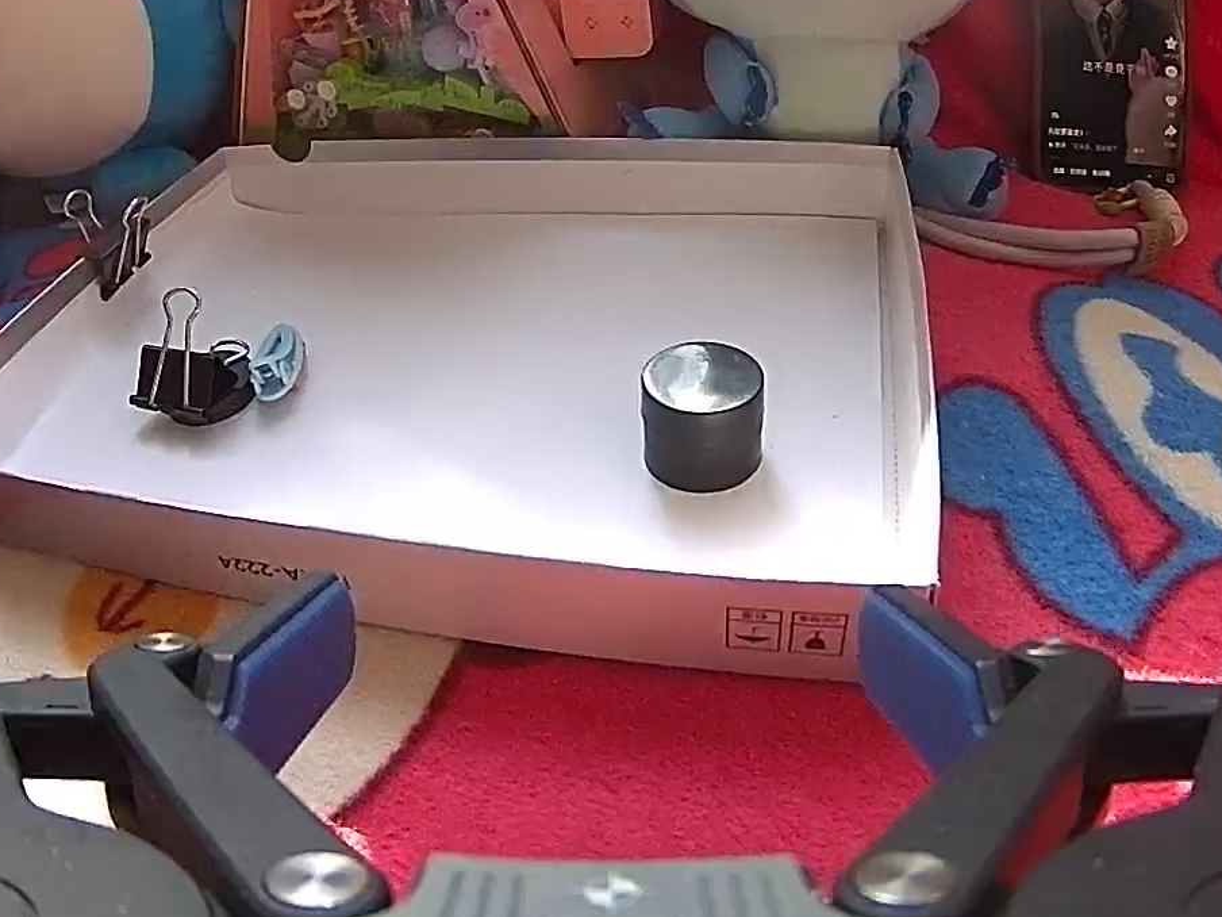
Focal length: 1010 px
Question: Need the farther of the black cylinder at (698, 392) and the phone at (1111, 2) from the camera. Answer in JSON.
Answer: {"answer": "phone"}

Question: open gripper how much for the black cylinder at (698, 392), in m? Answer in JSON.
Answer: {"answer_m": 0.032}

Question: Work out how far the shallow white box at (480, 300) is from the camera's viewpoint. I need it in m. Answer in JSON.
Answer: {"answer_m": 0.366}

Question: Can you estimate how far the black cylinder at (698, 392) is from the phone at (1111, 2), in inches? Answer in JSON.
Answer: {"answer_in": 11.8}

